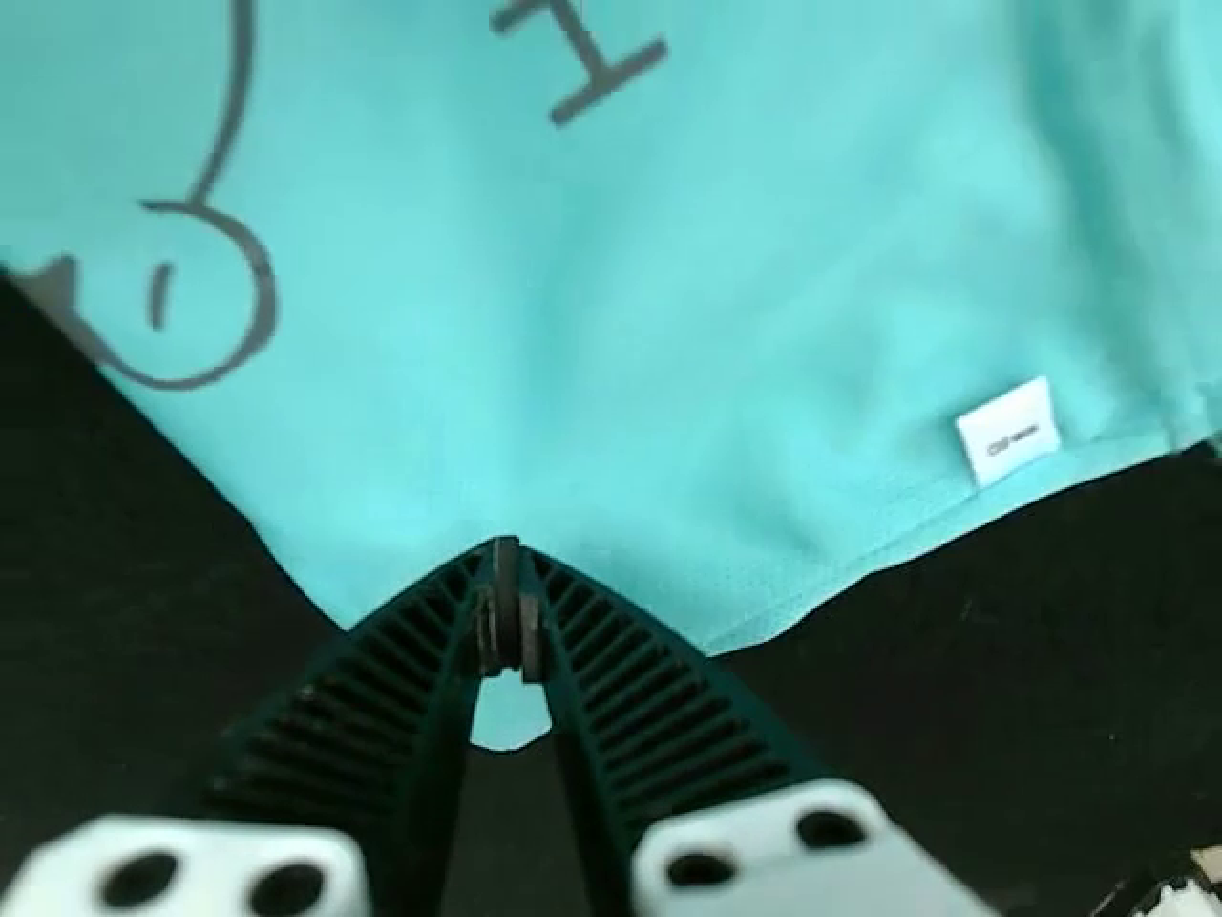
What's the depth to the white tag at [1007, 432]? Answer in inches. Roughly is fine. Format: JSON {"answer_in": 6}
Estimate the distance between the camera and the teal shirt at [631, 287]. Answer in inches. Roughly is fine. Format: JSON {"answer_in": 6}
